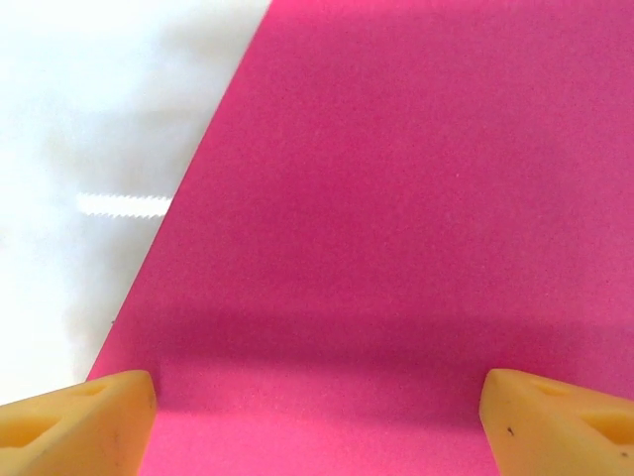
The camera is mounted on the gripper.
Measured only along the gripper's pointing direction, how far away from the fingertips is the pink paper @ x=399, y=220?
0.3 in

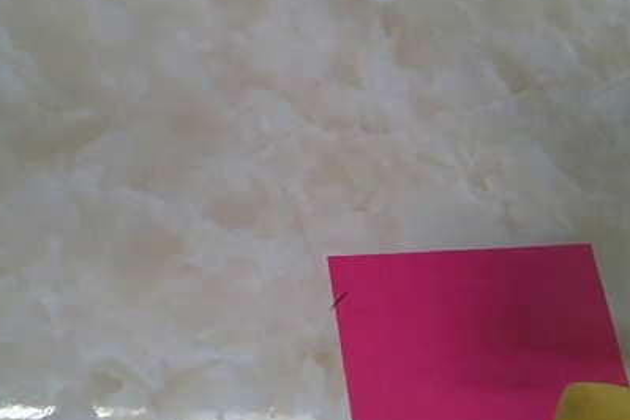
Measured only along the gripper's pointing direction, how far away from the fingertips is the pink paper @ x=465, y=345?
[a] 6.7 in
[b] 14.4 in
a

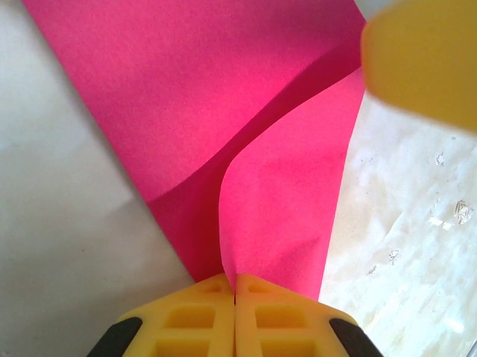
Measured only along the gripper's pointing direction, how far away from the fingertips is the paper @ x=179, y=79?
0.5 in

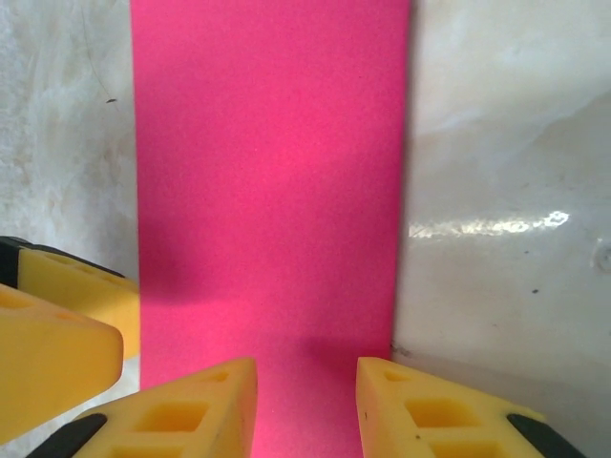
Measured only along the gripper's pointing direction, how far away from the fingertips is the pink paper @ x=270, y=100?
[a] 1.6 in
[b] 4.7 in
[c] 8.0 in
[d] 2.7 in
a

